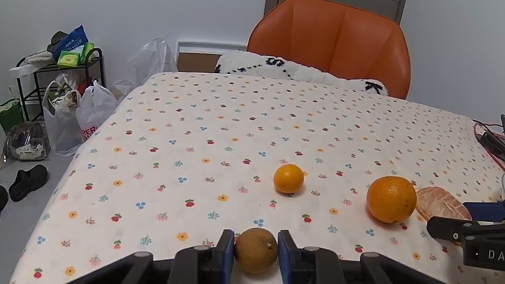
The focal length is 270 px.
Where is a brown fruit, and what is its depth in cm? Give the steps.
Pixel: (256, 250)
Endpoints: (256, 227), (256, 275)
Span in pixels = 275 - 227 = 48 px
Actual span ≈ 2.8 cm
Depth = focal length · actual span / span in pixels = 270 · 2.8 / 48 = 15.8 cm
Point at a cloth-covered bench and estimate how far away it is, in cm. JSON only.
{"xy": [187, 147], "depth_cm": 25.7}
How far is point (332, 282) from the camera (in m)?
0.079
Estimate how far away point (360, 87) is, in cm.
66.1
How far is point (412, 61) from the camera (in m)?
1.365
